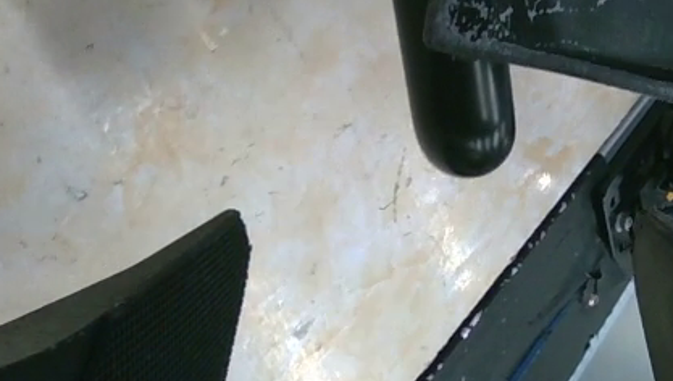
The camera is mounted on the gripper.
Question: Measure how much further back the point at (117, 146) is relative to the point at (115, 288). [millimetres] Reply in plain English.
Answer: From the camera, the point at (117, 146) is more distant than the point at (115, 288) by 102 millimetres.

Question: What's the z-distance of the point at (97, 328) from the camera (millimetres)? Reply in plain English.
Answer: The point at (97, 328) appears at a camera distance of 92 millimetres.

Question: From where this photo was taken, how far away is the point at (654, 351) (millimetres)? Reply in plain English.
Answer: Seen from the camera, the point at (654, 351) lies at a depth of 128 millimetres.

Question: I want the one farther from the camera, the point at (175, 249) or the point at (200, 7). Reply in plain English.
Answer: Depth comparison of the point at (175, 249) and the point at (200, 7): the farther is the point at (200, 7).

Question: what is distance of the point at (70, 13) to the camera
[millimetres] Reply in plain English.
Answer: The point at (70, 13) sits 191 millimetres from the camera.

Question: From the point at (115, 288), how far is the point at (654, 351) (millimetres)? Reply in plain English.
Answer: The segment joining the point at (115, 288) and the point at (654, 351) has a length of 95 millimetres.

